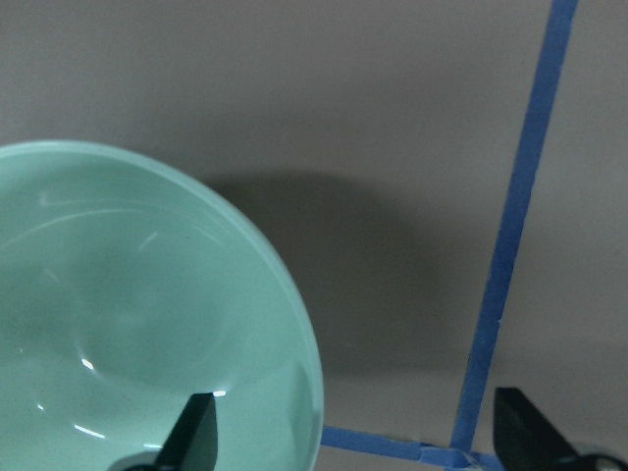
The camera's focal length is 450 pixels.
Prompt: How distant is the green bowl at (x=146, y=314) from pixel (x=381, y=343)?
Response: Around 101 millimetres

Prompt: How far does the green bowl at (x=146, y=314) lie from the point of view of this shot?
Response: Around 193 millimetres

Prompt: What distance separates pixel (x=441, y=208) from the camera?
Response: Around 187 millimetres

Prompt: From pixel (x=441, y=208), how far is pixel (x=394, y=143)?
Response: Around 33 millimetres

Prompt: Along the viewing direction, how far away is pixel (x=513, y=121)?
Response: Around 180 millimetres

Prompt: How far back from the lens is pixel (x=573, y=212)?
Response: Around 184 millimetres

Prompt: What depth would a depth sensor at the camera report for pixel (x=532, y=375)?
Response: Around 196 millimetres

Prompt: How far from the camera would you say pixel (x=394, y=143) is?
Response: Around 184 millimetres

